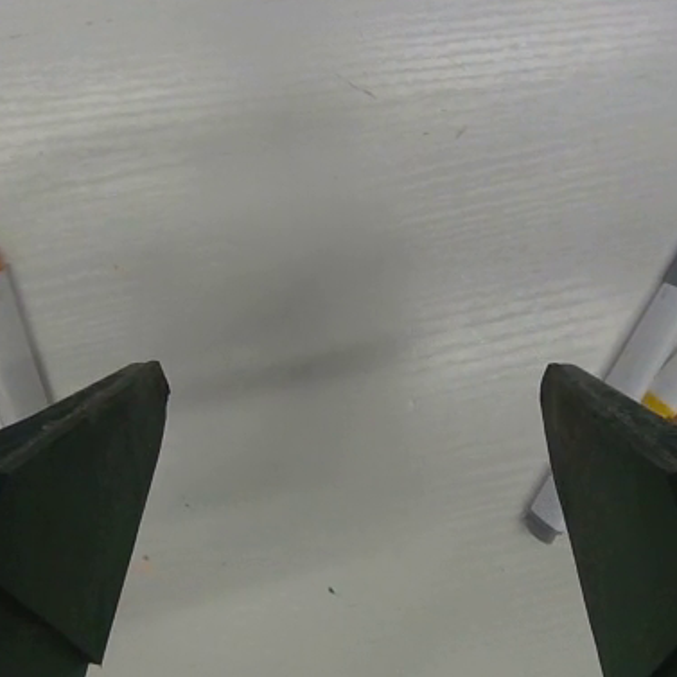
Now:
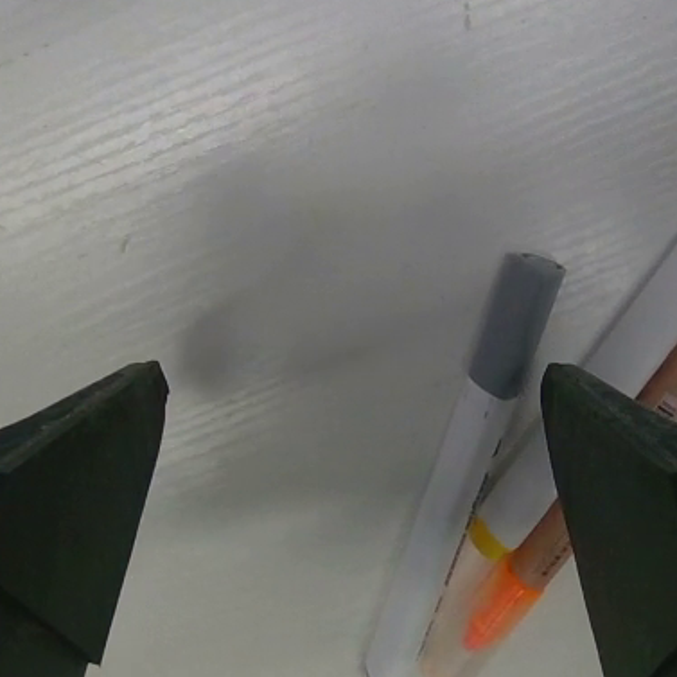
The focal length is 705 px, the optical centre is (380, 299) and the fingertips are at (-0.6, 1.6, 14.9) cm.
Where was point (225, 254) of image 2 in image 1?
[527, 157]
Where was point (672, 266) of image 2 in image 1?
out of view
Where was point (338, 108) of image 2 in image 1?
[632, 75]
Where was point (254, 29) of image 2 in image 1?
[596, 7]
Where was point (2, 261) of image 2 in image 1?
[365, 123]
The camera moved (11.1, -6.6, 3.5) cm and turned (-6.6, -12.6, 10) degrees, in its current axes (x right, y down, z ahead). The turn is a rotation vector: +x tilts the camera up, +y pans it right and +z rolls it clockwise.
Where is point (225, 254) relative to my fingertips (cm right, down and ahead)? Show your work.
Same point in image 1: (527, 157)
Lens distortion: small
Without the rotation = (527, 157) rotated by (6.6, 12.6, -10) degrees = (669, 16)
Shift in x = 669 - 225 = 444 px
Pixels from centre = 669 - 380 = 289 px
Depth = (focal length * move right - pixels from centre * move ahead) / shift = (705 * 11.1 - 289 * 3.5) / 444 = (7825.5 - 1011.5) / 444 = 6814 / 444 = 15.3 cm
Right of the camera = (x - centre x) * depth / focal length = (225 - 380) * 15.3 / 705 = -3.4 cm
Down from the camera = (y - centre y) * depth / focal length = (254 - 299) * 15.3 / 705 = -1.0 cm
From the fingertips = (right, down, depth) - fingertips = (-3.4, -1.0, 15.3) - (-0.6, 1.6, 14.9) = (-2.8, -2.6, 0.4) cm
Between the fingers? no
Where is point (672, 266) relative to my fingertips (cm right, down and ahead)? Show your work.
Same point in image 1: out of view, so can't triangulate
Estimated depth ~ 14.9 cm
Right of the camera = (x - centre x) * depth / focal length = (672 - 380) * 14.9 / 705 = 6.2 cm
Down from the camera = (y - centre y) * depth / focal length = (266 - 299) * 14.9 / 705 = -0.7 cm
From the fingertips = (right, down, depth) - fingertips = (6.2, -0.7, 14.9) - (-0.6, 1.6, 14.9) = (6.8, -2.3, 0.0) cm
Between the fingers? no
